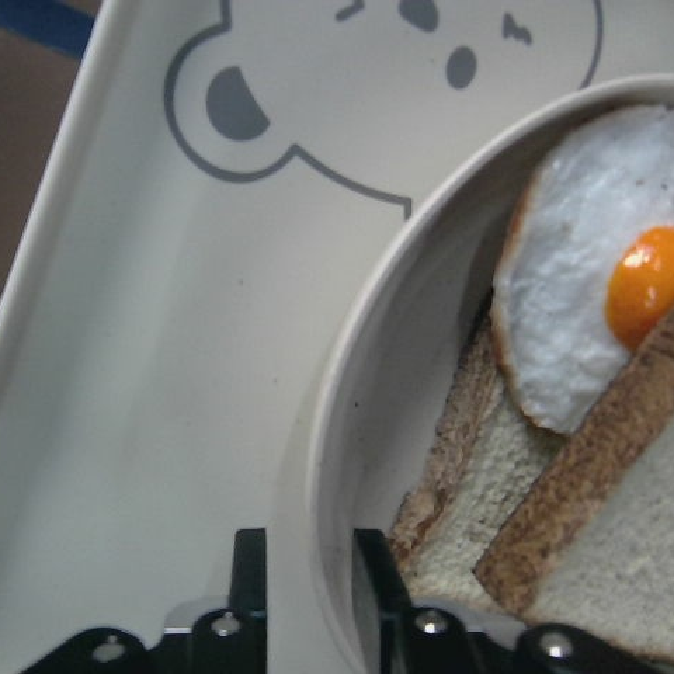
**Could you tell me the side and height adjustment to line the gripper up with the bread at 598,553?**
Right by 7.2 cm, up by 0.4 cm

